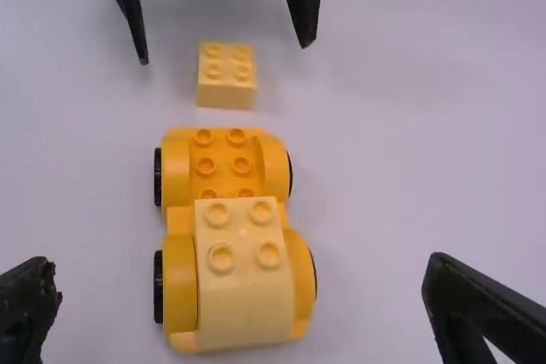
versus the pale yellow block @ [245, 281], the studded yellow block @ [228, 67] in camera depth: farther
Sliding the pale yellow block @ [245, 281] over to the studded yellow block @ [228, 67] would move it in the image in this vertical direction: up.
